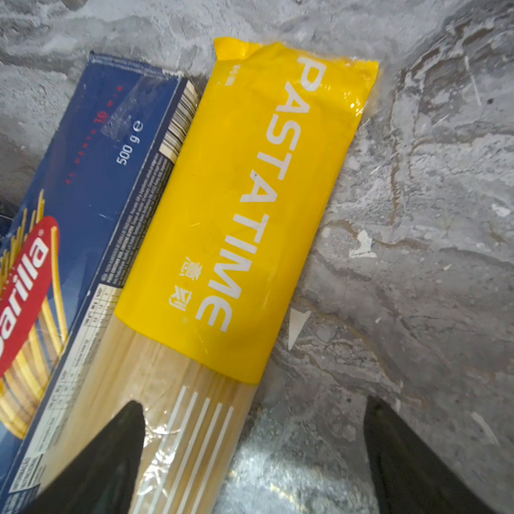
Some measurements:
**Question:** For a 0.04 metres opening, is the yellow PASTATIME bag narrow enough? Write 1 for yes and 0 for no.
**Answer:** 0

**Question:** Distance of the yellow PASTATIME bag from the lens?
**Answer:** About 0.131 metres.

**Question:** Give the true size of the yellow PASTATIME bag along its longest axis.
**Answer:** About 0.146 metres.

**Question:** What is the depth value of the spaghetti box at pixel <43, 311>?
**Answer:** About 0.134 metres.

